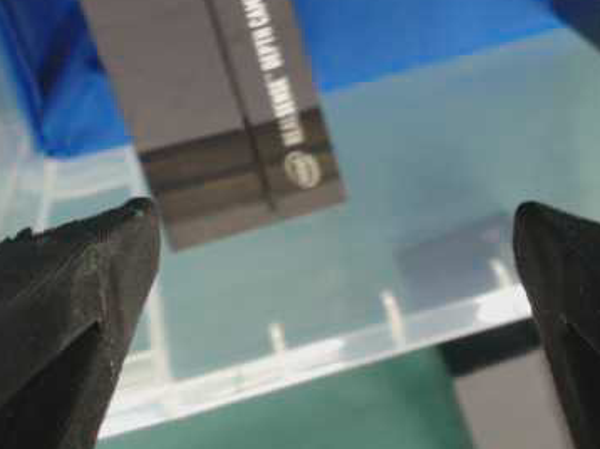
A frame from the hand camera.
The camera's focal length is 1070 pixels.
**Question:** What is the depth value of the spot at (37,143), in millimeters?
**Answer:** Roughly 372 millimeters from the viewpoint.

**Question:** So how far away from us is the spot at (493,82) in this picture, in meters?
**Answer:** 0.371 meters.

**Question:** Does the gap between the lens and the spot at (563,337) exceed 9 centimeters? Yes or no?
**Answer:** yes

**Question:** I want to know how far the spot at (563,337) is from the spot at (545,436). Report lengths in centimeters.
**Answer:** About 27.2 centimeters, straight-line.

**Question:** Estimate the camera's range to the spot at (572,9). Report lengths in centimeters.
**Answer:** It's about 36.4 centimeters away.

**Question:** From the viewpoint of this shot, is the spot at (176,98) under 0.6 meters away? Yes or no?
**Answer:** yes

